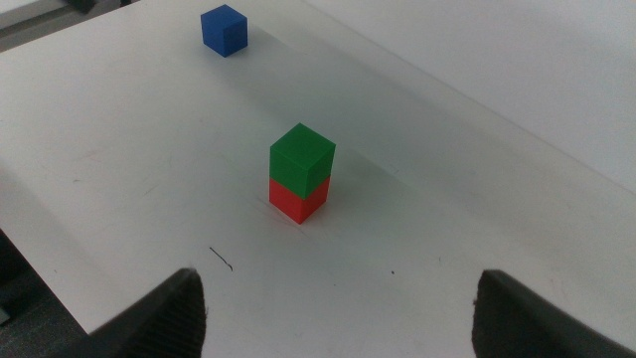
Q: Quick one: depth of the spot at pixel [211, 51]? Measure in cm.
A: 69.6 cm
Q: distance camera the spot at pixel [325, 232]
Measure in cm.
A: 52.6 cm
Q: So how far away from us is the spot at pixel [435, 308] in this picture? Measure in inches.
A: 19.0 in
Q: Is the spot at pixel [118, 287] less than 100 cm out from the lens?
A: yes
